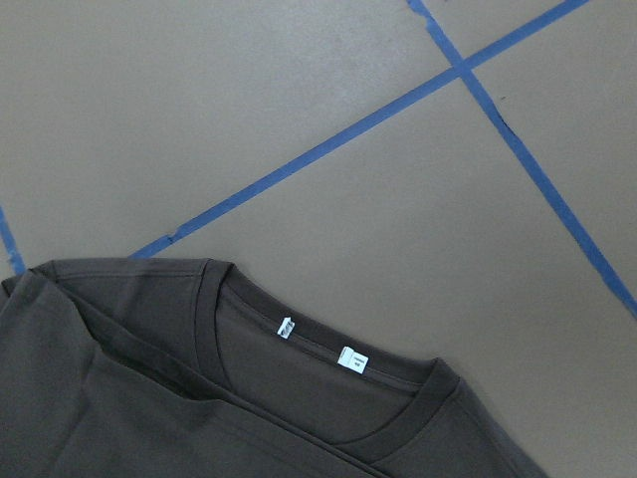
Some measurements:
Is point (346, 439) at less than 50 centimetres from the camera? Yes.
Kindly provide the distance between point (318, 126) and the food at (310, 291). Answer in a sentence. The camera can't see the food from here.
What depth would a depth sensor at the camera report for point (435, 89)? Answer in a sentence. The camera sees point (435, 89) at a depth of 35.9 centimetres.
